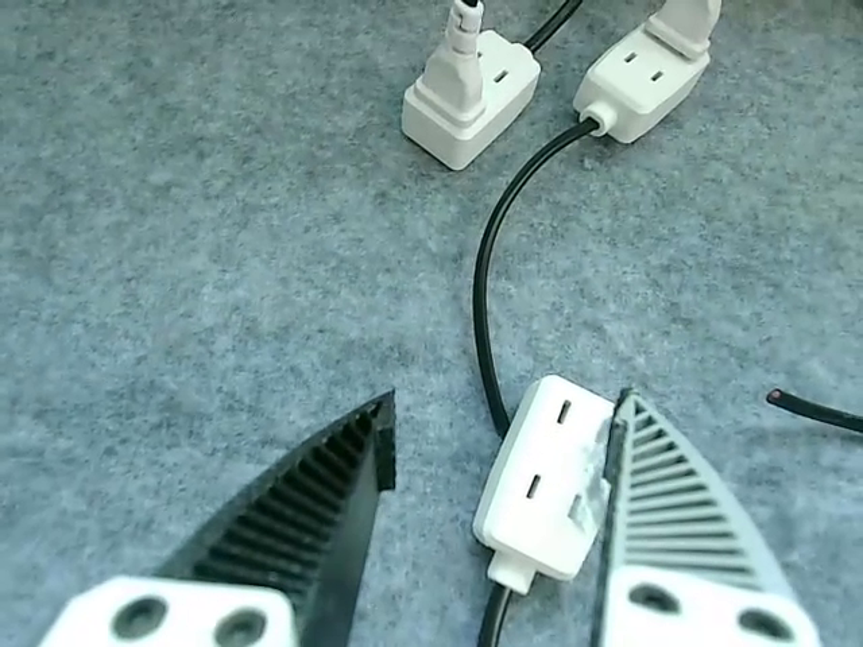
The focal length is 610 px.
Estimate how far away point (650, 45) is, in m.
0.227
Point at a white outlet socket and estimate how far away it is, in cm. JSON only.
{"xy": [542, 477], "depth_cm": 16.1}
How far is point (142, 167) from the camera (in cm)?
21.2
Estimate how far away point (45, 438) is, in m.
0.174
